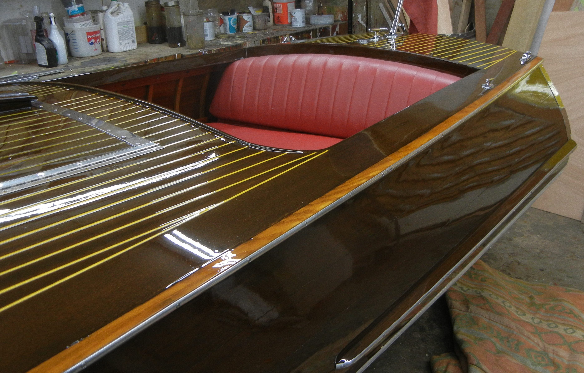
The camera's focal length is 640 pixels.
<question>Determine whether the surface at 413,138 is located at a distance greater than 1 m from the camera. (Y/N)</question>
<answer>Y</answer>
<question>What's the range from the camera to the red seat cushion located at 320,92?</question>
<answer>2.82 m.</answer>
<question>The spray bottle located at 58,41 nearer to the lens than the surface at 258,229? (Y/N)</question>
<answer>N</answer>
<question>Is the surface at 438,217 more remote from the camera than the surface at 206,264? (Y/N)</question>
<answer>Y</answer>
